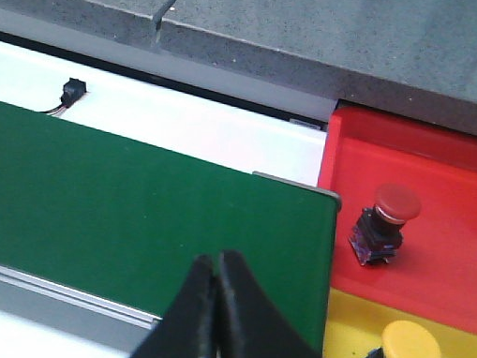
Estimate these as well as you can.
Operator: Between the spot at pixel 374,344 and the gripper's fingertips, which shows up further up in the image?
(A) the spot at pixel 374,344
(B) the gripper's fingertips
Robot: B
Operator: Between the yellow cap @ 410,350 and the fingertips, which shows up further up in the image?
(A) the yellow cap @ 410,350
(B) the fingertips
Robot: B
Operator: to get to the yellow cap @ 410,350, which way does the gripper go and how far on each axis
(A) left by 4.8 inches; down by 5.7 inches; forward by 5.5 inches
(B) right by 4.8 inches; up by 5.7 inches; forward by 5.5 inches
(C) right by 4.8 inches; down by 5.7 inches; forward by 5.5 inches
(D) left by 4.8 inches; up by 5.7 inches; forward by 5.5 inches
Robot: C
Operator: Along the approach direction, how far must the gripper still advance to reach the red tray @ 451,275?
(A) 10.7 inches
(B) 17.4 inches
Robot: A
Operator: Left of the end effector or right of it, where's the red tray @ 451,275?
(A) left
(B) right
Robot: B
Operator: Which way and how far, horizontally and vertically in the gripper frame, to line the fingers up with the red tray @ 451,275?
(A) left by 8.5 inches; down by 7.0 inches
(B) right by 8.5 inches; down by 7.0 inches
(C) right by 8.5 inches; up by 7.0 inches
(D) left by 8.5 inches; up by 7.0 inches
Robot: B
